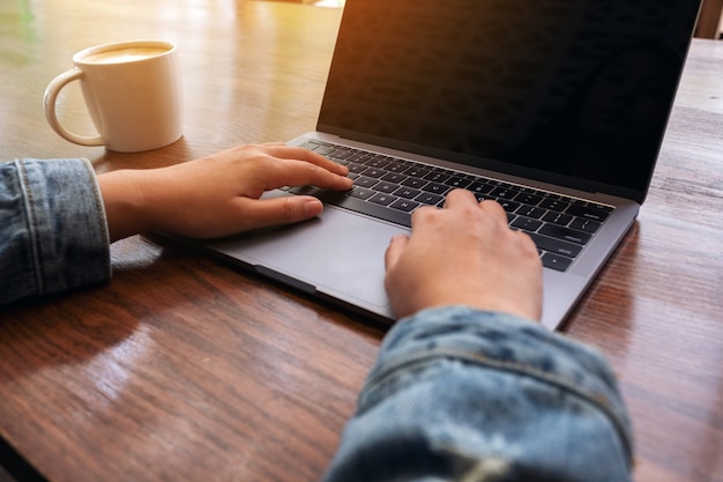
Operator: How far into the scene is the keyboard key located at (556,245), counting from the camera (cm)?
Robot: approx. 61.9 centimetres
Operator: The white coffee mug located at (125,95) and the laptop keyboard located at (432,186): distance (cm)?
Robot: approx. 29.1 centimetres
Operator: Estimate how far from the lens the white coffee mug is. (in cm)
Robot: approx. 81.2 centimetres
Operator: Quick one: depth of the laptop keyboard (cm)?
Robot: approx. 70.9 centimetres
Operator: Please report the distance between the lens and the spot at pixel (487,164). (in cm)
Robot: approx. 74.0 centimetres
